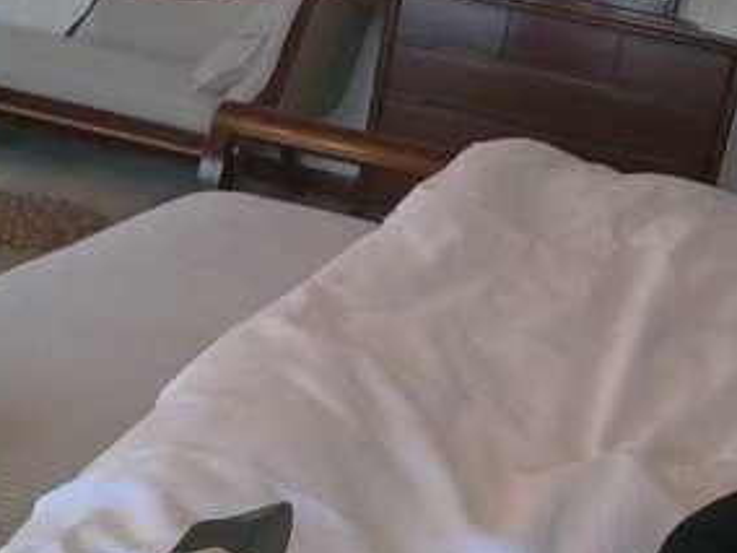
[INFO] estimated 3D distance, the spot at pixel (x=478, y=336) to the spot at pixel (x=11, y=315): 58 centimeters.
[INFO] more distant: the spot at pixel (x=11, y=315) or the spot at pixel (x=478, y=336): The spot at pixel (x=11, y=315).
[INFO] depth at the spot at pixel (x=71, y=112): 336 centimeters.
[INFO] viewer distance to the spot at pixel (x=255, y=19): 336 centimeters.
[INFO] distance camera to the spot at pixel (x=310, y=515): 49 centimeters.
[INFO] sensor-to-spot at pixel (x=302, y=253) distance: 156 centimeters.
